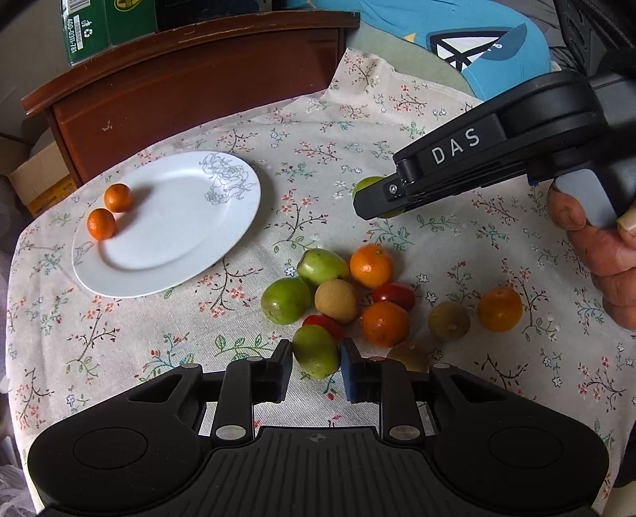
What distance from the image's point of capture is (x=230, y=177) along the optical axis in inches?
11.32

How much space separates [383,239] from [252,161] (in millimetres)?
184

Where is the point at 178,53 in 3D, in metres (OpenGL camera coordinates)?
(-0.177, 0.278, -0.264)

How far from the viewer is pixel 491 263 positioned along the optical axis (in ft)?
0.78

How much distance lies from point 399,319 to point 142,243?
0.23 meters

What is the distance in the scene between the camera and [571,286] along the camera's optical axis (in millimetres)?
218

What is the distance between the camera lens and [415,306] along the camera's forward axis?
8.31 inches

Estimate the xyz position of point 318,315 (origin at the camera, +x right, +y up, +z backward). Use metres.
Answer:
(-0.001, -0.027, -0.200)

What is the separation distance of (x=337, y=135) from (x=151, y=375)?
34.9 cm

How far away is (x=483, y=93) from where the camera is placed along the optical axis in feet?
0.89

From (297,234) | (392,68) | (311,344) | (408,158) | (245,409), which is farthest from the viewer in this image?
(392,68)

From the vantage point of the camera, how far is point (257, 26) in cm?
28.4

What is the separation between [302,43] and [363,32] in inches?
4.19

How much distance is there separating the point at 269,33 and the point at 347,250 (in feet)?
1.11

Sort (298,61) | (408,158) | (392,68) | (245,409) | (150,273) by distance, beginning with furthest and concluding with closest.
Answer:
(298,61) > (392,68) > (150,273) > (408,158) > (245,409)

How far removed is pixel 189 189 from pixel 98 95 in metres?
0.19

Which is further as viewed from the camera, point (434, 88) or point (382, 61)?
point (382, 61)

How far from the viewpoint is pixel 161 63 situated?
10.25 inches

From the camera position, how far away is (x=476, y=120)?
0.08 meters

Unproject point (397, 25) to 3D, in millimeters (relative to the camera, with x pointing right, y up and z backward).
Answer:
(113, 361, -304)

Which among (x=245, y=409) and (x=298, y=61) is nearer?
(x=245, y=409)

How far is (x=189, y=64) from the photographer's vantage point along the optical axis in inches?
11.23

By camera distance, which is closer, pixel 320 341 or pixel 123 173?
pixel 320 341
